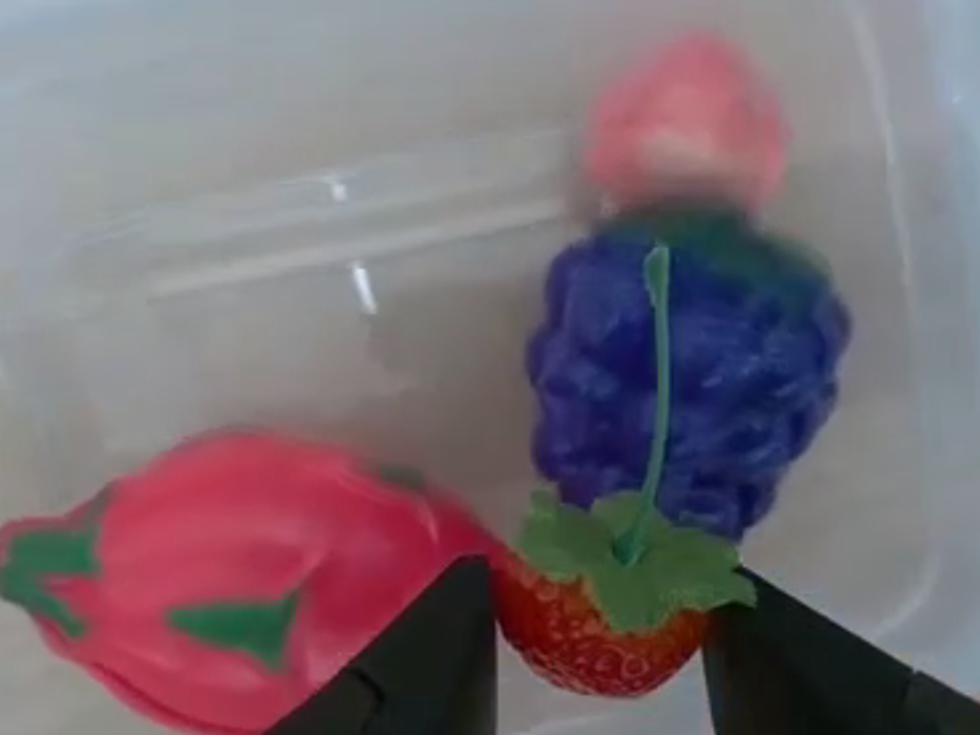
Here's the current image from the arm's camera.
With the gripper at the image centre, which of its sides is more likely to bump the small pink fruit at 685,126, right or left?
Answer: right
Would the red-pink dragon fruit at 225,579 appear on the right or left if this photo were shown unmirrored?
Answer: left
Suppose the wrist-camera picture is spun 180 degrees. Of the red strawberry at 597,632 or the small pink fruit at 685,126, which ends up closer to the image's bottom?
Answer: the small pink fruit
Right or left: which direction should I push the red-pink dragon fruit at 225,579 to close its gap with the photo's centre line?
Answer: right
